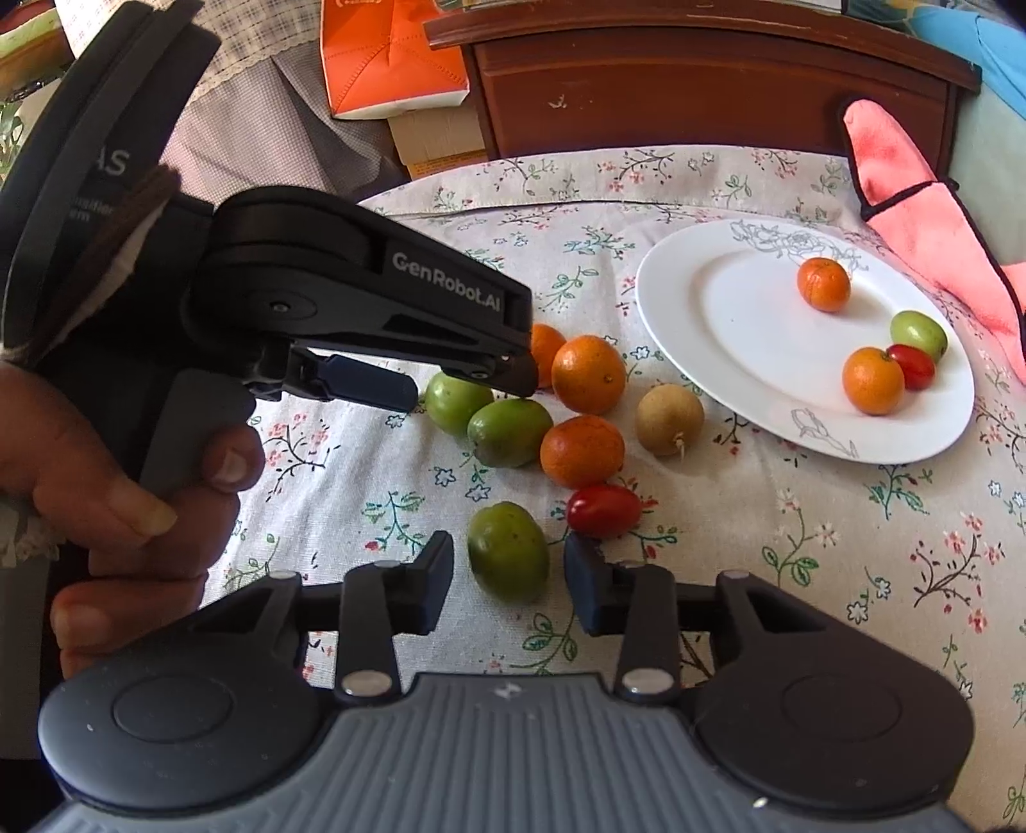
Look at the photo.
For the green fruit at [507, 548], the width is 2.6cm.
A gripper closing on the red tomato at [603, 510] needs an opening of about 2.7cm.
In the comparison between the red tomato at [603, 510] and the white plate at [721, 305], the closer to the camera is the red tomato.
